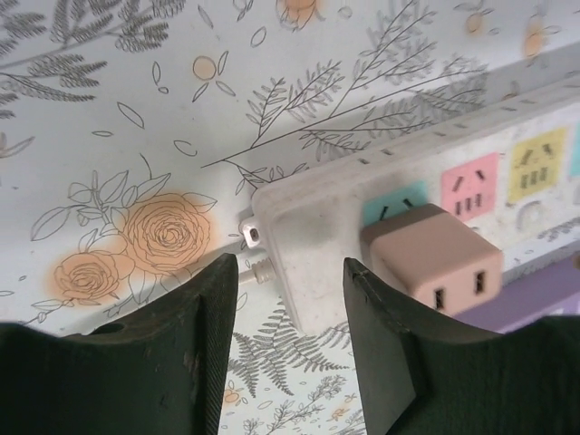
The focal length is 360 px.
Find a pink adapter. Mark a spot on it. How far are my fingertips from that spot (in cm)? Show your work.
Where the fingertips would meet: pixel (289, 263), depth ≈ 14.9 cm
Pink adapter: pixel (435, 257), depth ≈ 13.5 cm
Forward = object depth - fingertip depth = 13.5 - 14.9 = -1.4 cm
Right of the fingertips ≈ 5.5 cm
Down from the fingertips ≈ -0.4 cm
Total distance = sqrt(forward^2 + right^2 + down^2) = sqrt((-1.4)^2 + 5.5^2 + (-0.4)^2) = 5.7 cm
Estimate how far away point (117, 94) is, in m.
0.14
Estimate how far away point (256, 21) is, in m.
0.14
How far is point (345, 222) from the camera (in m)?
0.16
